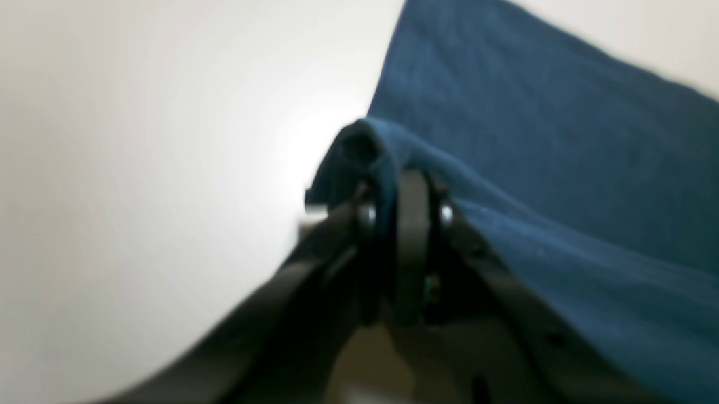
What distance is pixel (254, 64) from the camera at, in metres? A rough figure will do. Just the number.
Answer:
0.24
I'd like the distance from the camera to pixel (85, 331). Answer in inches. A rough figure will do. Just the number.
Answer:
7
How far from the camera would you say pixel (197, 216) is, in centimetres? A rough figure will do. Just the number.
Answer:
20
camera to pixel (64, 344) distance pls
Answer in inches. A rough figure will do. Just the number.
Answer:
7
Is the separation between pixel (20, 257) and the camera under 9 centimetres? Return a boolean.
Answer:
false
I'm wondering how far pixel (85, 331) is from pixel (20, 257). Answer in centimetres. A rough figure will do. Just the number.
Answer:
5
